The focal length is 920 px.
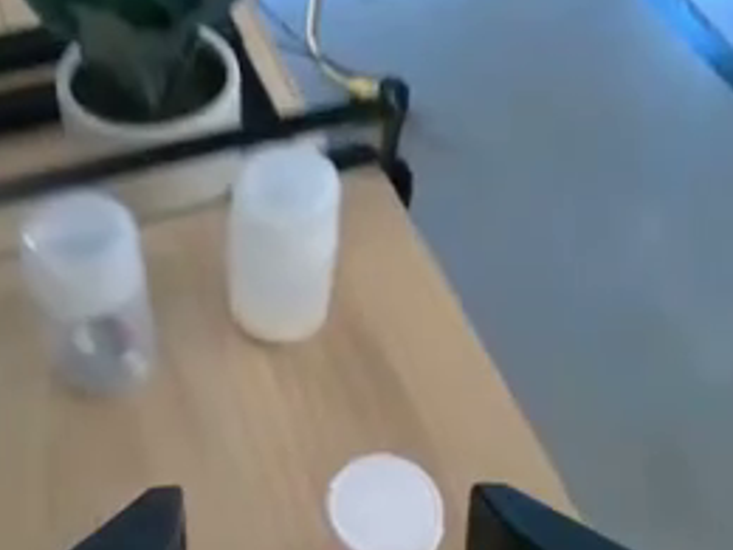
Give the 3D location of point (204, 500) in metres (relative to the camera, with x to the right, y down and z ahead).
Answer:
(-0.050, 0.069, 0.271)

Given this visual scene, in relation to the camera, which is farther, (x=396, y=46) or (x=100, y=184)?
(x=396, y=46)

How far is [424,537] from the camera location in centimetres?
20.3

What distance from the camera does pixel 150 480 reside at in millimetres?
272

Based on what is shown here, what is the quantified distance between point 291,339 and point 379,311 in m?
0.034

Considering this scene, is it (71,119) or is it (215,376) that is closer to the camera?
(215,376)

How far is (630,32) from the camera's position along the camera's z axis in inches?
85.49

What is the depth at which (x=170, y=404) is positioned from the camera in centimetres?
29.0

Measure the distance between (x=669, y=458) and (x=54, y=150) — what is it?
3.890ft

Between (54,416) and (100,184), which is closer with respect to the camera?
(54,416)

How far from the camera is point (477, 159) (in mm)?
1861

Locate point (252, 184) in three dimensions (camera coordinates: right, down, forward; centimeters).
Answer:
(-3.4, -2.5, 26.5)

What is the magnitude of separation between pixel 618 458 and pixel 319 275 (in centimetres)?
127.8

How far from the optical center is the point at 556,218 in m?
1.780

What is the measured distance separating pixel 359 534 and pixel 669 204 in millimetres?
1740

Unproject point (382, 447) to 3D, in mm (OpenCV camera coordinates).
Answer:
(4, 55, 288)

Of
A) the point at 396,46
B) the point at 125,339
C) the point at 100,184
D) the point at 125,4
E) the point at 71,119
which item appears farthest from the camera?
the point at 396,46

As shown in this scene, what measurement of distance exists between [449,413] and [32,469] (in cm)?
13.3

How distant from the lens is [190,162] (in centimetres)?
35.5

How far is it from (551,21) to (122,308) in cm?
205.3

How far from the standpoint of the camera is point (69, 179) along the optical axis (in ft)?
1.100

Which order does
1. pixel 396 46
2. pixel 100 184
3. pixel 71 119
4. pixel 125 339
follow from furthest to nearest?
pixel 396 46
pixel 71 119
pixel 100 184
pixel 125 339

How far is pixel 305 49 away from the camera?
202.8 cm
